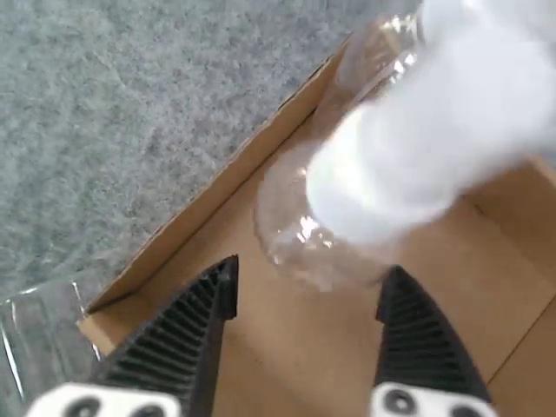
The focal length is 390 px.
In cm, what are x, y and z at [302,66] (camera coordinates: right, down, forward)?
(0.9, -7.8, 21.5)

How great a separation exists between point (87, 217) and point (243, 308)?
0.286 feet

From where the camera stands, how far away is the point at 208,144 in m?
0.201

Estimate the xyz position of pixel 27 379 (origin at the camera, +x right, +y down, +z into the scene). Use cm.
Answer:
(-11.4, 7.5, 17.2)

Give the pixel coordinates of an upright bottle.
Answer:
(304, 231)

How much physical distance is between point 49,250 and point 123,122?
7.1 centimetres

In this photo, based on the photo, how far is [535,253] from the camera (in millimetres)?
195

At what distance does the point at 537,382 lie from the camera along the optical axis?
0.191 m

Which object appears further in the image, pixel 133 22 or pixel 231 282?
pixel 133 22

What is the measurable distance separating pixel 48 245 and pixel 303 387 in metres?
0.138

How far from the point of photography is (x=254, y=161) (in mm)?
183

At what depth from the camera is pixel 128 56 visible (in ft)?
0.670

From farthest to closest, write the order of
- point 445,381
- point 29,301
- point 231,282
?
point 29,301
point 231,282
point 445,381

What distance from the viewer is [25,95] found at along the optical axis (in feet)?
0.641

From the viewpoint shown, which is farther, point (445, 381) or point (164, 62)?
point (164, 62)

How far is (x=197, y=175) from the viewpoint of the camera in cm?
19.8

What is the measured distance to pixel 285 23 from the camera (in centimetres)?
21.8
